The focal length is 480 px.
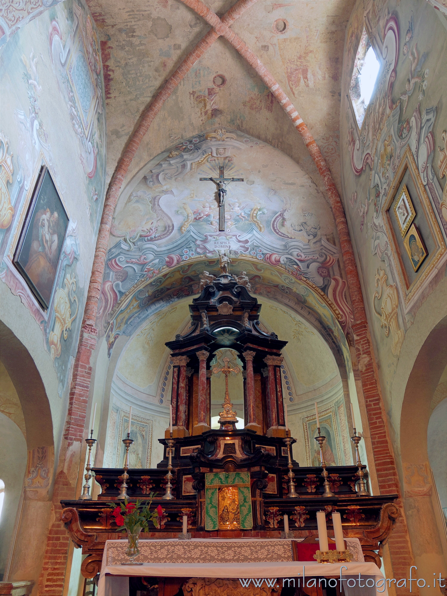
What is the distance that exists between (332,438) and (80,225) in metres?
7.27

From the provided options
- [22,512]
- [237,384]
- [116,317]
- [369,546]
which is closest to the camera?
[369,546]

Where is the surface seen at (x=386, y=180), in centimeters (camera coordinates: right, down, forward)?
(270, -194, 792)

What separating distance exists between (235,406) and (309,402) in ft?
6.79

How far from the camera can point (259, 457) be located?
698cm

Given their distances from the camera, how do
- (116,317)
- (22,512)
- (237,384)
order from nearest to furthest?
(22,512), (116,317), (237,384)

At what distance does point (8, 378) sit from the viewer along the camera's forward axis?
29.3 ft

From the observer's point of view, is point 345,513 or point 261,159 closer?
point 345,513

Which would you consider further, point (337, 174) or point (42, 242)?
point (337, 174)

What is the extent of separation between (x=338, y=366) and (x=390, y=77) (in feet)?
18.6

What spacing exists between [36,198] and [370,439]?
665 centimetres

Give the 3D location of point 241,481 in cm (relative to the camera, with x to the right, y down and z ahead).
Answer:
(27, 266, 695)

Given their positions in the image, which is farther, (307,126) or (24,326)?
(307,126)

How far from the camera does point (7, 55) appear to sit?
574 centimetres

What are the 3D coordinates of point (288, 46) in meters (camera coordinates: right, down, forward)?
(1.44, -5.57, 10.62)

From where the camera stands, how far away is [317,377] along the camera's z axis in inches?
482

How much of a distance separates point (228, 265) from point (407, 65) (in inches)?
212

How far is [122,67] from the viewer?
10711 mm

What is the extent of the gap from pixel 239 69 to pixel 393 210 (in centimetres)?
561

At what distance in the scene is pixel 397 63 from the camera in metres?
7.31

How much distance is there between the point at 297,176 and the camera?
37.3 ft

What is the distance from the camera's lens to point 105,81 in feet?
35.2

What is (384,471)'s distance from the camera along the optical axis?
7938mm
